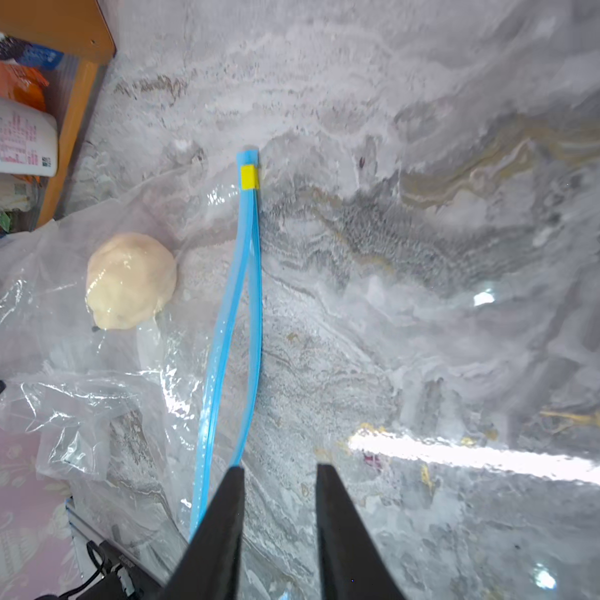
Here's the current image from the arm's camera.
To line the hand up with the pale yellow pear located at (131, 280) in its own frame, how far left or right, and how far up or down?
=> 11.9 centimetres left / 2.4 centimetres down
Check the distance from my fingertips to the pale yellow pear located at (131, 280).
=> 22.0 centimetres
